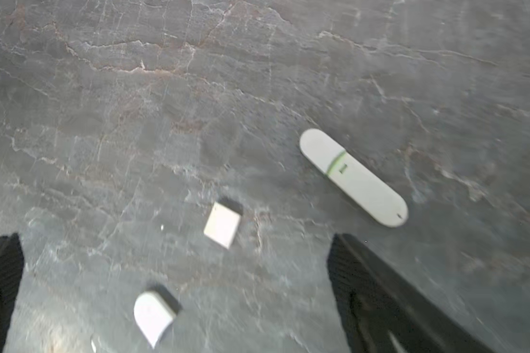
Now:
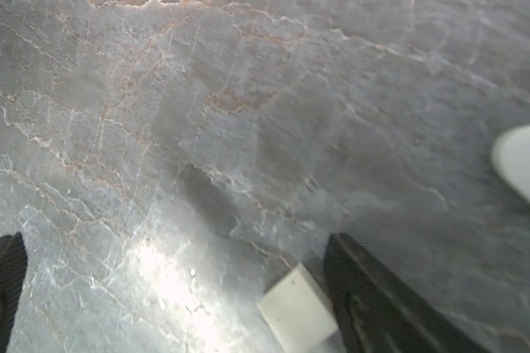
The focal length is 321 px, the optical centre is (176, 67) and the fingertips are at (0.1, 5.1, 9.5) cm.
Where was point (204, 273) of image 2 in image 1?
[169, 226]
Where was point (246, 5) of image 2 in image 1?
[194, 74]
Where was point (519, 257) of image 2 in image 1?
[310, 187]
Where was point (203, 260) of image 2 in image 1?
[169, 218]
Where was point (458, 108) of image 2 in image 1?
[288, 125]
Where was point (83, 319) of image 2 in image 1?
[81, 278]
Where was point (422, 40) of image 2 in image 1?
[274, 96]
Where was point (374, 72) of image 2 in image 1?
[255, 110]
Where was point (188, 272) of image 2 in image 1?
[159, 228]
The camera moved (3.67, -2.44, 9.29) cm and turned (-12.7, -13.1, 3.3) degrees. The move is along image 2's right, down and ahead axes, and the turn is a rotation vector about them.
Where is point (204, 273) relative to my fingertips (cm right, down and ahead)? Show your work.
Same point in image 1: (169, 226)
Lens distortion: small
With the camera's turn undone = (169, 226) rotated by (12.7, 13.1, -3.3) degrees = (248, 145)
Disparity in y = 145 - 273 = -128 px
Pixels from centre = 145 - 67 = 78 px
Depth = (focal length × move down - pixels from centre × move ahead) / disparity = (321 × (-2.44) - 78 × 9.29) / (-128) = (-783.24 - 724.62) / (-128) = -1507.86 / (-128) = 11.8 cm
Right of the camera ≈ 1.1 cm
Down from the camera ≈ 7.1 cm
From the fingertips = (right, down, depth) - fingertips = (1.1, 7.1, 11.8) - (0.1, 5.1, 9.5) = (1.0, 2.0, 2.3) cm
Would the fingertips close on that exact spot? no
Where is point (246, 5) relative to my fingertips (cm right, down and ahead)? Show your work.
Same point in image 1: (194, 74)
Lens distortion: small
With the camera's turn undone = (194, 74) rotated by (12.7, 13.1, -3.3) degrees = (270, -3)
Disparity in x = 270 - 246 = 24 px
Pixels from centre = 270 - 176 = 94 px
Depth = (focal length × move right - pixels from centre × move ahead) / disparity = (321 × 3.67 - 94 × 9.29) / 24 = (1178.07 - 873.26) / 24 = 304.81 / 24 = 12.7 cm
Right of the camera ≈ 2.8 cm
Down from the camera ≈ -2.3 cm
From the fingertips = (right, down, depth) - fingertips = (2.8, -2.3, 12.7) - (0.1, 5.1, 9.5) = (2.7, -7.4, 3.2) cm
Would the fingertips close on that exact spot? no
